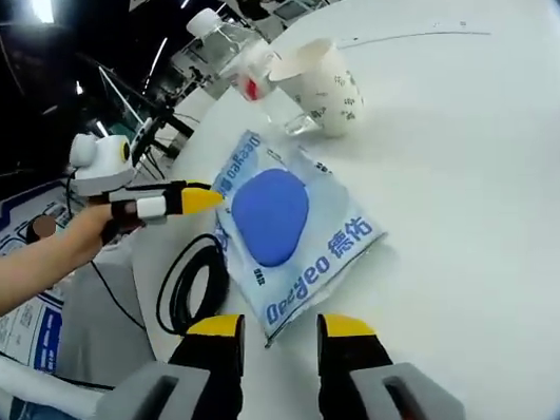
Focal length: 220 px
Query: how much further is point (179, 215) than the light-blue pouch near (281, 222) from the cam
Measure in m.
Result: ~0.191 m
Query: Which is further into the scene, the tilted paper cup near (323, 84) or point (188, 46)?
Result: point (188, 46)
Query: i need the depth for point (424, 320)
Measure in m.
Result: ~0.090 m
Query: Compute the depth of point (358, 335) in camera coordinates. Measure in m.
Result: ~0.082 m
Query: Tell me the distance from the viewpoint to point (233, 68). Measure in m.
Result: ~0.175 m
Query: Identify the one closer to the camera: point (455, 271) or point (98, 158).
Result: point (455, 271)
